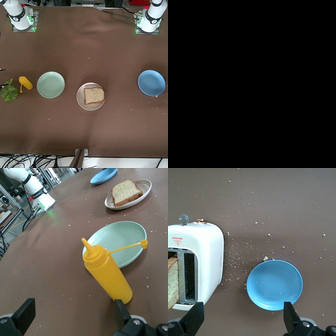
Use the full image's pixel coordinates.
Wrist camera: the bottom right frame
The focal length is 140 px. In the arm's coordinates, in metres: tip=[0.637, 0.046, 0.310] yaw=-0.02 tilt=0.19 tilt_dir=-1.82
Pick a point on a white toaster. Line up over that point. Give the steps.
White toaster: pixel (206, 255)
Spot straight below the gripper: (253, 246)
Gap right in the picture ≈ -0.106 m
Gap up in the picture ≈ 0.014 m (measured parallel to the ground, though from here the point appears below the landing spot)
Picture right, in the arm's axes = (cos(yaw), sin(yaw)) = (cos(-0.02), sin(-0.02)) = (1.000, -0.020)
Picture up, in the arm's axes = (-sin(yaw), cos(yaw)) = (0.020, 1.000)
Move = gap right × picture right + gap up × picture up = -0.106 × (1.000, -0.020) + 0.014 × (0.020, 1.000) = (-0.106, 0.016) m
Goal = tip + move = (0.637, 0.046) + (-0.106, 0.016) = (0.531, 0.062) m
Distance to move = √((-0.106)² + 0.016²) = 0.107 m
Already lined up (within 0.02 m)? 0.107 ≥ 0.02, so no
